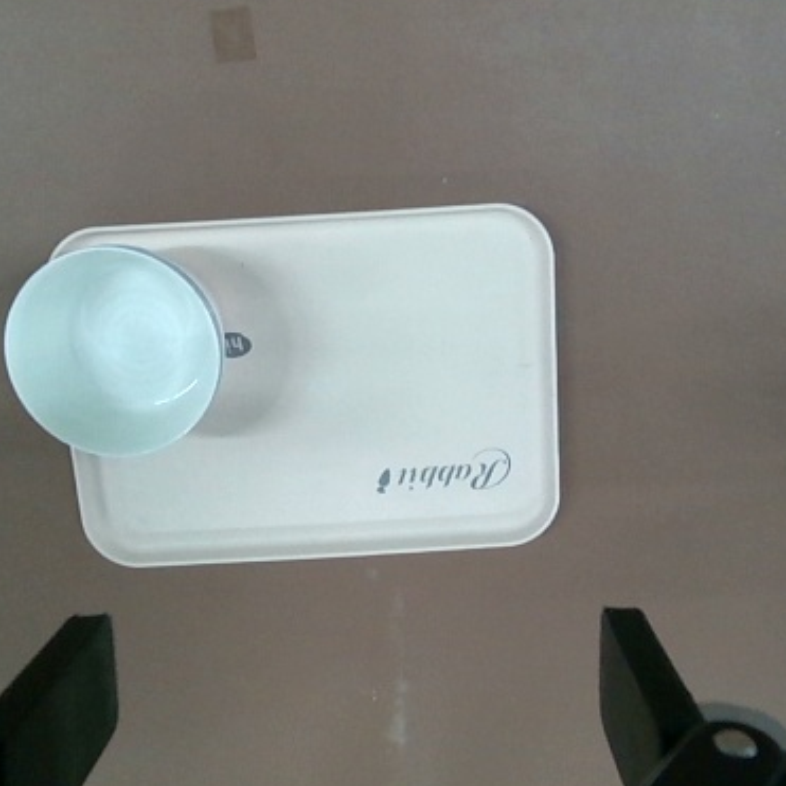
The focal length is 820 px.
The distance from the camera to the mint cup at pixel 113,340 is 50 cm.
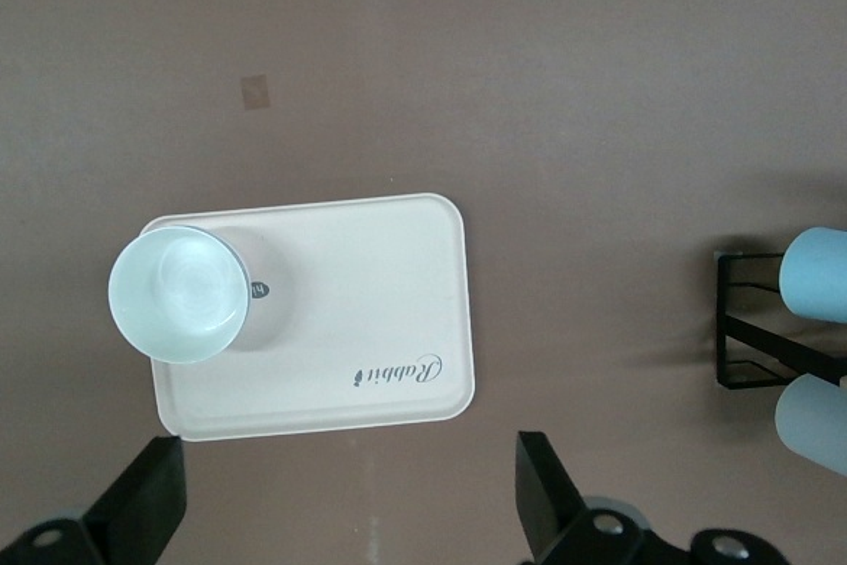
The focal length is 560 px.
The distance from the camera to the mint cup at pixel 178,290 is 52 cm.
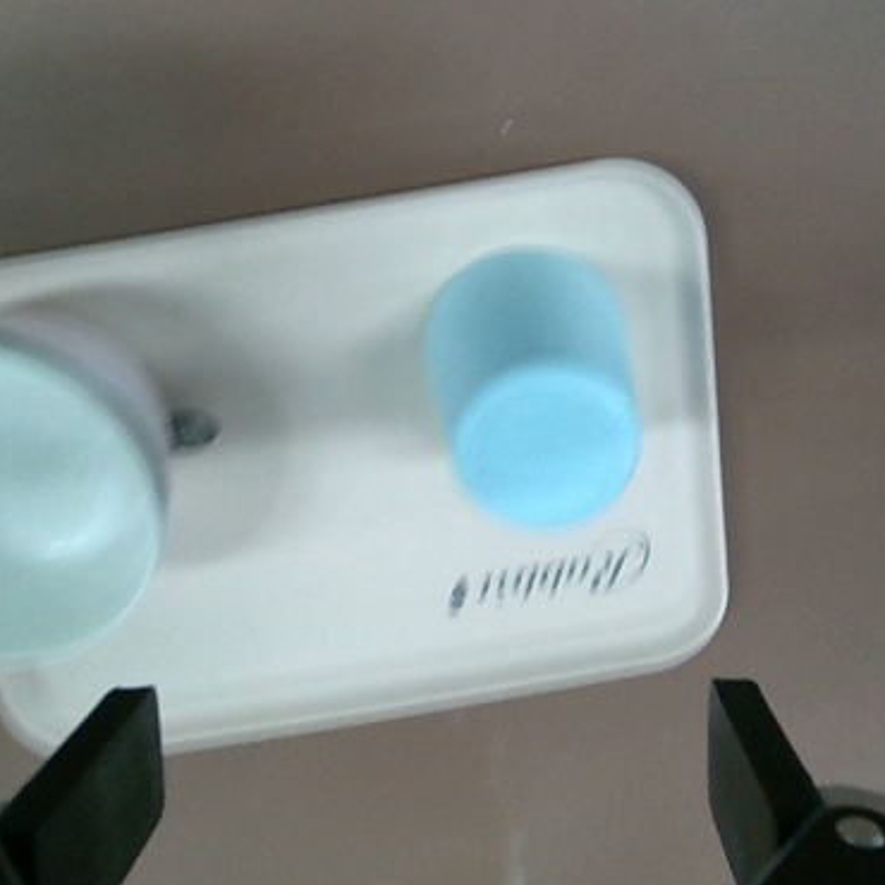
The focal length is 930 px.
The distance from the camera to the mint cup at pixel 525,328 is 28 cm.
